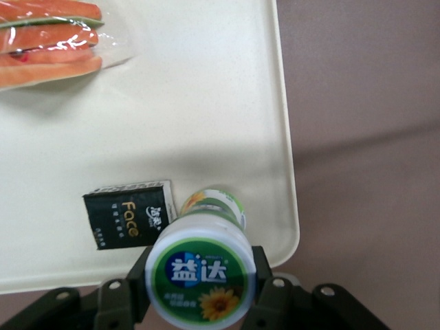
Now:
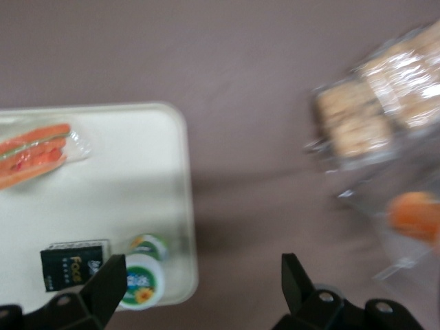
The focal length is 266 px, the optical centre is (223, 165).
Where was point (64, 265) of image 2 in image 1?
[115, 213]
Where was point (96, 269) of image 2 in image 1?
[158, 220]
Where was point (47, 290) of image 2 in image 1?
[99, 247]
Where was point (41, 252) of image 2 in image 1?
[84, 197]
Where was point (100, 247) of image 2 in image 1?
[160, 188]
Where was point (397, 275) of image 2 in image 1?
out of view
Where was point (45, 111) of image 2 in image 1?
out of view
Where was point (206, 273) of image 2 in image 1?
[312, 226]
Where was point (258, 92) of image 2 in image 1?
out of view
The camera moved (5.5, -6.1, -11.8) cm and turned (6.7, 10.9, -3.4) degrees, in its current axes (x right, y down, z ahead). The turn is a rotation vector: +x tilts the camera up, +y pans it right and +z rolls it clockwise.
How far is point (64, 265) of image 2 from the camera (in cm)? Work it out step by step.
Same point in image 1: (115, 213)
Lens distortion: small
Without the rotation = (115, 213) rotated by (-6.7, -10.9, 3.4) degrees = (42, 244)
Disparity in x = 42 - 64 = -22 px
Pixels from centre = 42 - 223 = -181 px
Depth = (focal length × move right - pixels from centre × move ahead) / disparity = (266 × 5.5 - (-181) × (-11.8)) / (-22) = (1463 - 2135.8) / (-22) = -672.8 / (-22) = 30.6 cm
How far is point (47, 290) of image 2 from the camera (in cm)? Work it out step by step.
Same point in image 1: (99, 247)
Lens distortion: small
Without the rotation = (99, 247) rotated by (-6.7, -10.9, 3.4) degrees = (16, 285)
Disparity in x = 16 - 47 = -31 px
Pixels from centre = 16 - 223 = -207 px
Depth = (focal length × move right - pixels from centre × move ahead) / disparity = (266 × 5.5 - (-207) × (-11.8)) / (-31) = (1463 - 2442.6) / (-31) = -979.6 / (-31) = 31.6 cm
